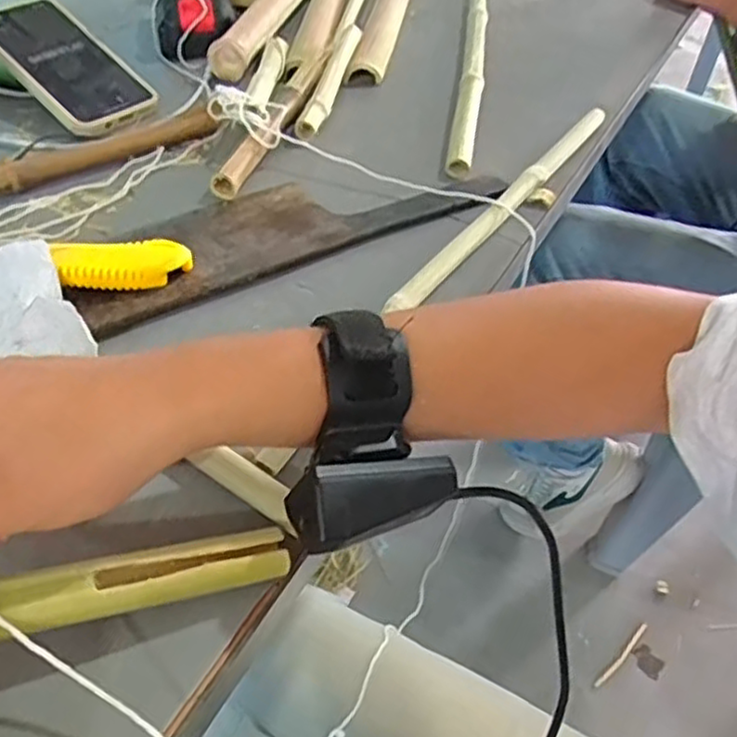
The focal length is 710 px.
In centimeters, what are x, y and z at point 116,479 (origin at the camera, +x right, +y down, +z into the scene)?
(-9.3, 4.1, 25.7)

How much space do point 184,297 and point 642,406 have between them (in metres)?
0.265

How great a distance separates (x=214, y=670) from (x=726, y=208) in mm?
999

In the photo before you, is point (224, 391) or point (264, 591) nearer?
point (224, 391)

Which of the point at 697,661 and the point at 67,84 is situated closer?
the point at 67,84

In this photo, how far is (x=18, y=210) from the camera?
49.9 cm

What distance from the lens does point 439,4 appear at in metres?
0.789

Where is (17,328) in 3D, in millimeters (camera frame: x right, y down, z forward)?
(-195, -22, 388)

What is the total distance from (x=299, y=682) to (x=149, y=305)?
0.314 metres

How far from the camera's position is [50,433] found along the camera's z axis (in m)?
0.246

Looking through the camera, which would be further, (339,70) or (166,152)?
(339,70)

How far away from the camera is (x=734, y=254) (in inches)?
34.13

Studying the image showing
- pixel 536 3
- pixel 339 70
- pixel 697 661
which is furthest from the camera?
pixel 697 661

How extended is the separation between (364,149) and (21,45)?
314 mm

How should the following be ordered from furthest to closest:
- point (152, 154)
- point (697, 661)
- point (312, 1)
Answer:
point (697, 661), point (312, 1), point (152, 154)

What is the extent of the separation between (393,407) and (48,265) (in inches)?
9.58

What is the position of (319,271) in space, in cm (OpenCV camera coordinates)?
(-3.2, -6.2, 45.9)

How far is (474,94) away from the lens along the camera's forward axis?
61.1cm

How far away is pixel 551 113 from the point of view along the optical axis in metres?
0.631

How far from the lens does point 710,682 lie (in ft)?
3.611

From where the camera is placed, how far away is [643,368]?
322 mm

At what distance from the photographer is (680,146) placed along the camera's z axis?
3.622ft

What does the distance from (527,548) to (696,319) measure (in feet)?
3.225
